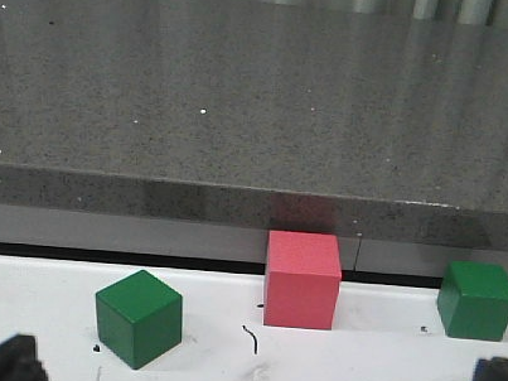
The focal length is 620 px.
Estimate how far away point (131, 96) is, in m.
0.663
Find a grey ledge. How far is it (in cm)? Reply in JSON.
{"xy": [246, 114], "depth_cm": 65.6}
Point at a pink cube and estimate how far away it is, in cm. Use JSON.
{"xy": [303, 276], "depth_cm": 49.9}
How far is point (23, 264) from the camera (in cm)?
56.6
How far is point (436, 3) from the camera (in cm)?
107.1
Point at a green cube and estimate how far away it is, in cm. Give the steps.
Position in the image: (138, 318)
Opposite edges: (120, 280), (160, 355)
Apparent size = √((160 − 120)² + (355 − 280)²) = 85 px
Actual size ≈ 6.6 cm
Distance = focal length × actual size ÷ apparent size = 620 × 6.6 ÷ 85 = 48.1 cm
